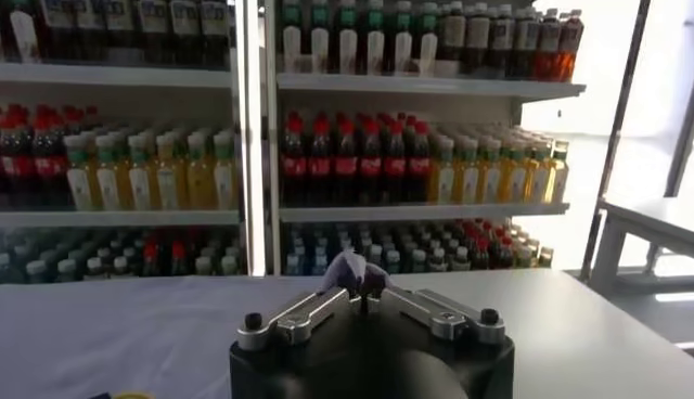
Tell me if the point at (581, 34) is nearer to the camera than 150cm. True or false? True.
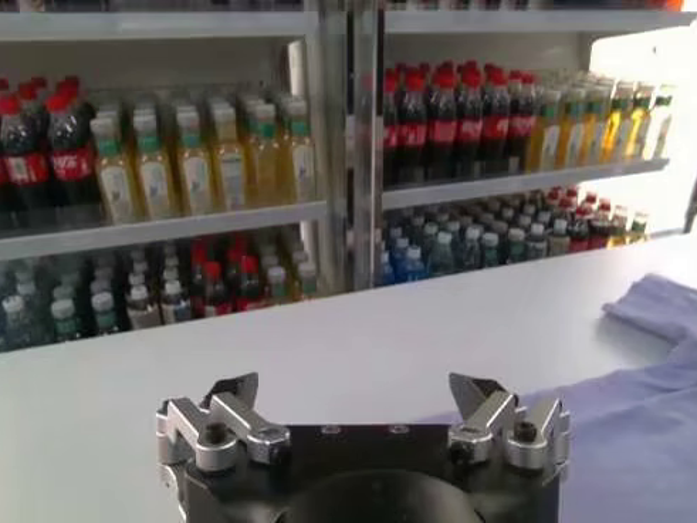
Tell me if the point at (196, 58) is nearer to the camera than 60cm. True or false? False.
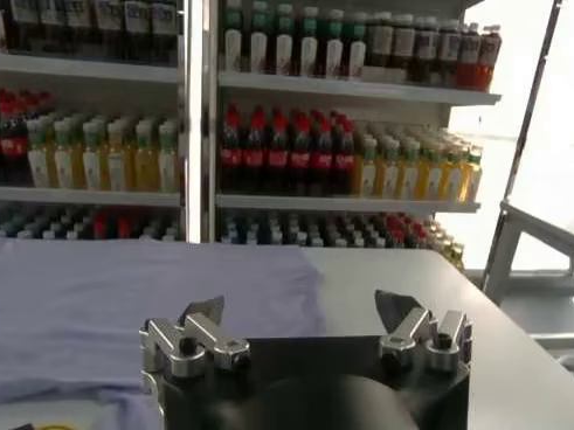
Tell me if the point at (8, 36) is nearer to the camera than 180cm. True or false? True.
